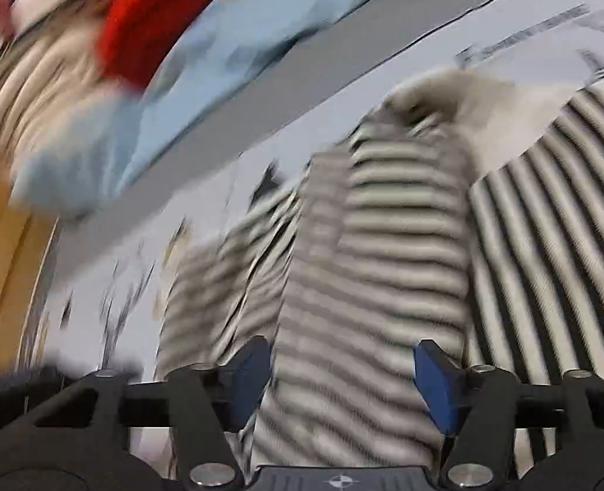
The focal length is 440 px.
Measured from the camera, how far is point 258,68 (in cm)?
64.4

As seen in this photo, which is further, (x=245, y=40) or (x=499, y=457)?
(x=245, y=40)

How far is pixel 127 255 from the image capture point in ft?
2.35

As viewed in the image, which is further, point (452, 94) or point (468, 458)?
point (452, 94)

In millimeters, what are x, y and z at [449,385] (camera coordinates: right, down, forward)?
(32, 30, 87)

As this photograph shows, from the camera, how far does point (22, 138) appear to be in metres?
0.97

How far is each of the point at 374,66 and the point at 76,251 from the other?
85.8cm

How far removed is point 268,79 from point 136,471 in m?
0.62

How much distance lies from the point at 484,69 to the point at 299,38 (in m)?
0.35

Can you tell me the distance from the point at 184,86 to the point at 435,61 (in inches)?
20.72

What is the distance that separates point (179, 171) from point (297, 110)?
0.903 ft

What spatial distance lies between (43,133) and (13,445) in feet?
3.44

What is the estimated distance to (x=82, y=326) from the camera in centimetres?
75.4

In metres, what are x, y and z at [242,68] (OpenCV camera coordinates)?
(-0.098, -0.282, 0.657)

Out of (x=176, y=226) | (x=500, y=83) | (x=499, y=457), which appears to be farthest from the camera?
(x=176, y=226)

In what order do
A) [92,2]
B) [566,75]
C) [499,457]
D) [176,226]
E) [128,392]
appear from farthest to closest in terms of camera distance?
[92,2], [176,226], [566,75], [128,392], [499,457]

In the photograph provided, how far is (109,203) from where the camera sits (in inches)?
37.04

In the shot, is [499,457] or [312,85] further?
[312,85]

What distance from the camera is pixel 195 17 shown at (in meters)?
0.67

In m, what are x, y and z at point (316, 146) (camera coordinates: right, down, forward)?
(0.014, -0.104, 0.453)

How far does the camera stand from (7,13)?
2.558ft

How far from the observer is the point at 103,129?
33.27 inches

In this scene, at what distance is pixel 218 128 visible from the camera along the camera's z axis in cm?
66.0
